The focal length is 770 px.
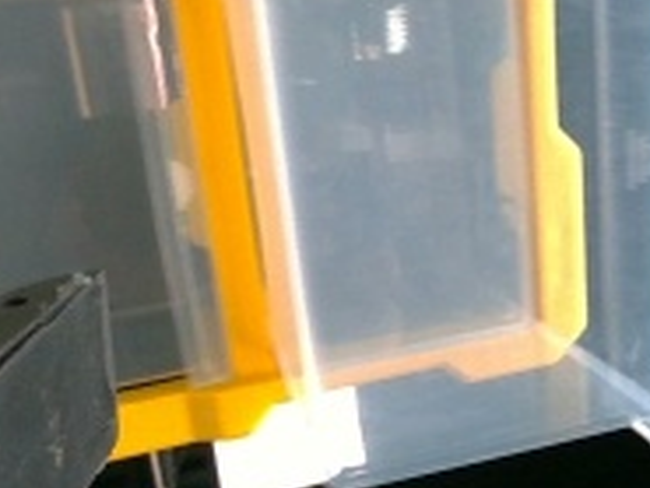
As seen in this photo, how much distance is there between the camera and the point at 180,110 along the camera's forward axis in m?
0.20

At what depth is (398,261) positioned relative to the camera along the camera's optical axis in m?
0.22

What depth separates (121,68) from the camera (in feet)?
0.66

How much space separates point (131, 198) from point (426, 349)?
94mm

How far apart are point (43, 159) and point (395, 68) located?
95 mm

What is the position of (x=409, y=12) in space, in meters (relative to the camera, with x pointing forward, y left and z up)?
(0.203, -0.023, 0.062)

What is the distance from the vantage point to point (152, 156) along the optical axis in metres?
0.20

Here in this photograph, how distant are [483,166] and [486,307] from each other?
43 mm

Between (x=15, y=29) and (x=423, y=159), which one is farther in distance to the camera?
(x=423, y=159)

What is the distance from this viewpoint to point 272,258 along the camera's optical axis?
0.648 ft

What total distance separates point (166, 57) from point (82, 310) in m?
0.13

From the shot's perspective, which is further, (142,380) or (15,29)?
(142,380)

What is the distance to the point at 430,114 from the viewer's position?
212 mm

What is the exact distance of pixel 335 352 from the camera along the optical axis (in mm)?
222

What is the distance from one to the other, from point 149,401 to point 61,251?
4.8 centimetres

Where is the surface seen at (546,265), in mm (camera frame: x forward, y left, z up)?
(229, -68, -6)

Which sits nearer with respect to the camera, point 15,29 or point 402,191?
point 15,29

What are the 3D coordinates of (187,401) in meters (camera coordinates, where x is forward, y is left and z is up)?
(0.219, 0.038, -0.044)

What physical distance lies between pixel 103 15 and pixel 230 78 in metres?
0.03

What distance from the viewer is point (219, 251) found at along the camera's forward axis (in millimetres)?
213

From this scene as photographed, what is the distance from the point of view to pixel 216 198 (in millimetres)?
209
